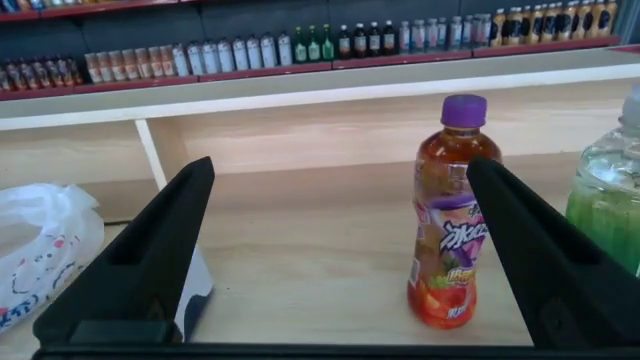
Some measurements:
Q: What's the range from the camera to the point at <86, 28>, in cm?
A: ~188.6 cm.
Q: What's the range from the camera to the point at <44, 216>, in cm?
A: ~46.6 cm.
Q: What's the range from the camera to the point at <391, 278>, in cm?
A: ~36.6 cm.
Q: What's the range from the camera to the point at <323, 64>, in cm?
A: ~182.0 cm.
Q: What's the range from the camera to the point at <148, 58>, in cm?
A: ~186.4 cm.
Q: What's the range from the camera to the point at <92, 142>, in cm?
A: ~56.8 cm.
